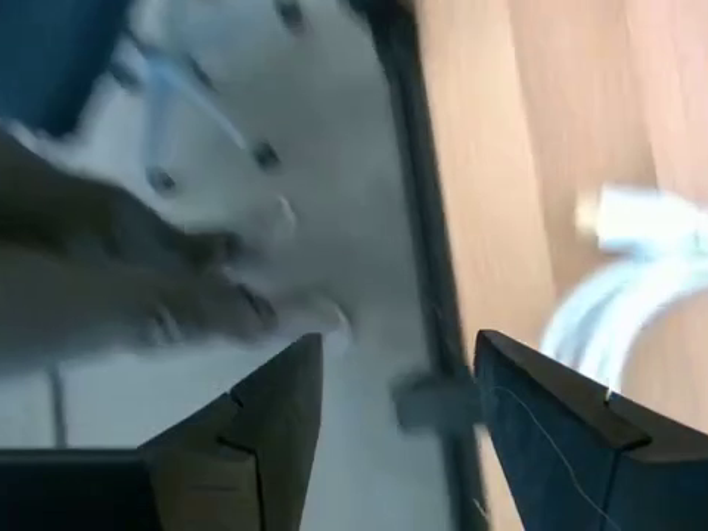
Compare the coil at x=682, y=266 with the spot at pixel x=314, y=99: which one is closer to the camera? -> The coil at x=682, y=266
